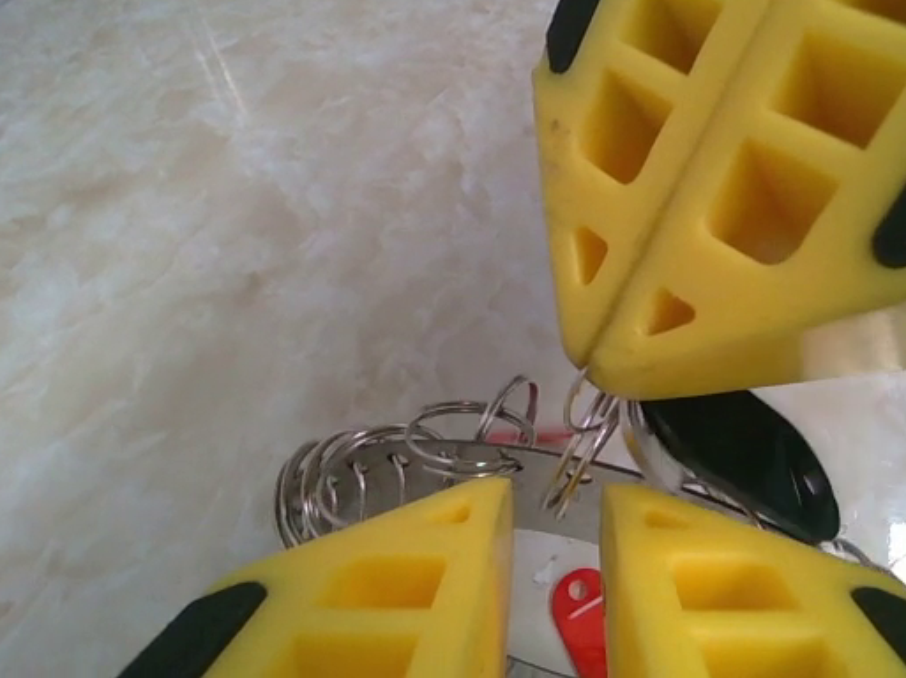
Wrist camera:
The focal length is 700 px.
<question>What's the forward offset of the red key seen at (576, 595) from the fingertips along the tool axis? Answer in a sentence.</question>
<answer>Along the gripper's pointing direction, the red key seen at (576, 595) lies ahead of the fingertips by 8.7 cm.</answer>
